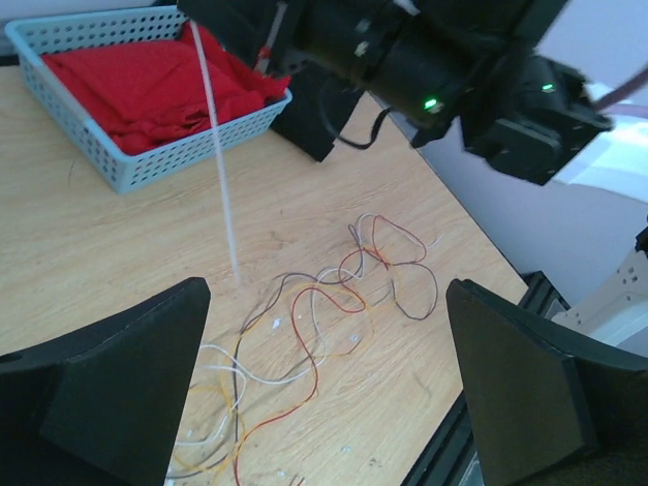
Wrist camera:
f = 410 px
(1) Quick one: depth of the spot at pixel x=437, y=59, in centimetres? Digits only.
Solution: 23.7
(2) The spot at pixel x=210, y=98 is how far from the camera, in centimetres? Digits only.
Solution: 55.3
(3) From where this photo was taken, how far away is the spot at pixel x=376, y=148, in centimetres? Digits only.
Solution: 80.8
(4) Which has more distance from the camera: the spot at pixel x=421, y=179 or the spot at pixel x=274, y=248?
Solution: spot at pixel x=421, y=179
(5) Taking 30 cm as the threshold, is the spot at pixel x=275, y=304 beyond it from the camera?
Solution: Yes
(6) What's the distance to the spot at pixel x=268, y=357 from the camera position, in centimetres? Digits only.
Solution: 48.5
